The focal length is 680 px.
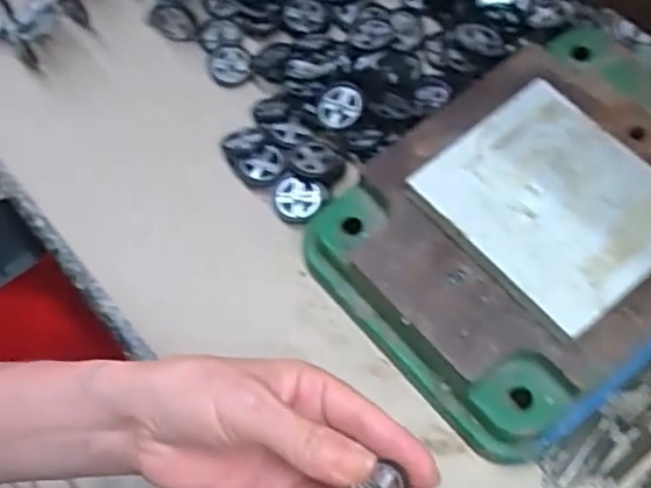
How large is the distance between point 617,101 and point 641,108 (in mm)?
13

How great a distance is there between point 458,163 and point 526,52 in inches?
3.60

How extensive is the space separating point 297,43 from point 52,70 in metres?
0.15

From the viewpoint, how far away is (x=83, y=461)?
0.963 feet

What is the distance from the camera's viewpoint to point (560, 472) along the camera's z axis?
1.017 ft

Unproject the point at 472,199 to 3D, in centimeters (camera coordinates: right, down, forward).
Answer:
(6.9, -1.8, 32.7)

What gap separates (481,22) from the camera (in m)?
0.40

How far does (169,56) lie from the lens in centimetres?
44.3

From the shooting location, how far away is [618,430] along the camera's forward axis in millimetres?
320

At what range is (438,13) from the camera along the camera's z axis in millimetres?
448

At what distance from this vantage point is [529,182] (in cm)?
33.2

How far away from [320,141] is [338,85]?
0.03 m

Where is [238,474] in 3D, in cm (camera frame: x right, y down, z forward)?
(-3.8, 10.1, 28.4)

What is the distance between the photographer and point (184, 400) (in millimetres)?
271

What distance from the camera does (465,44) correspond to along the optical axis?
0.40m

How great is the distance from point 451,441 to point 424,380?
0.03 meters

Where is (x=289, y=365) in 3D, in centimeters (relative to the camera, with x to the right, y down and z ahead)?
(-1.6, 5.6, 30.3)

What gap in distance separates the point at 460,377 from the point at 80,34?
32.2cm
